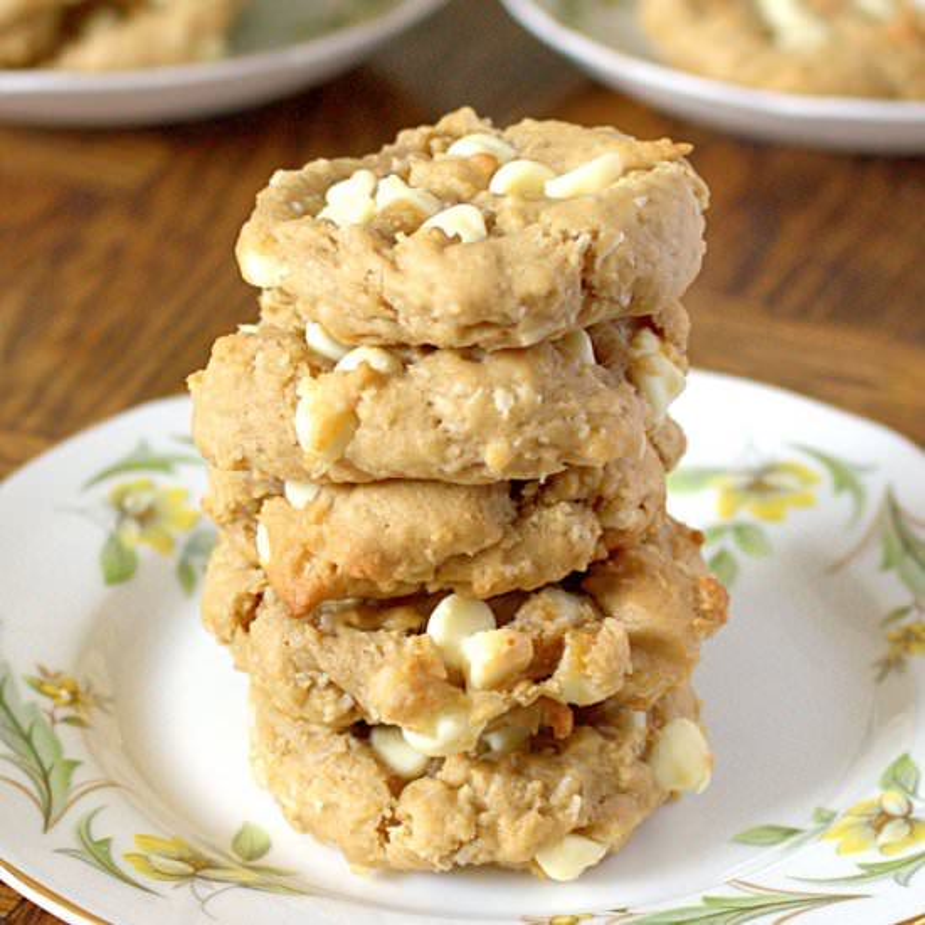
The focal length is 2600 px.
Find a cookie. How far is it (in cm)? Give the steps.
Location: (491, 670)
Edge pixels: (239, 665), (724, 619)
Size in pixels = sqrt((724 - 239)^2 + (665 - 619)^2) = 487 px
Actual size ≈ 6.5 cm
Distance = focal length * actual size / size in pixels = 2600 * 6.5 / 487 = 34.7 cm
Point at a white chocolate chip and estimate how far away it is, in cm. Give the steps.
Location: (655, 372)
Edge pixels: (641, 330), (663, 419)
Size in pixels = sqrt((663 - 641)^2 + (419 - 330)^2) = 92 px
Actual size ≈ 1.2 cm
Distance = focal length * actual size / size in pixels = 2600 * 1.2 / 92 = 33.9 cm
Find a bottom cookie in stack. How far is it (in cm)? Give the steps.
Location: (481, 707)
Edge pixels: (254, 727), (693, 697)
Size in pixels = sqrt((693 - 254)^2 + (727 - 697)^2) = 440 px
Actual size ≈ 5.9 cm
Distance = focal length * actual size / size in pixels = 2600 * 5.9 / 440 = 34.9 cm
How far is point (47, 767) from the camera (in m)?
0.367
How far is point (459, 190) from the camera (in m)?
0.346
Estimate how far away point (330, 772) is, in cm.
35.4
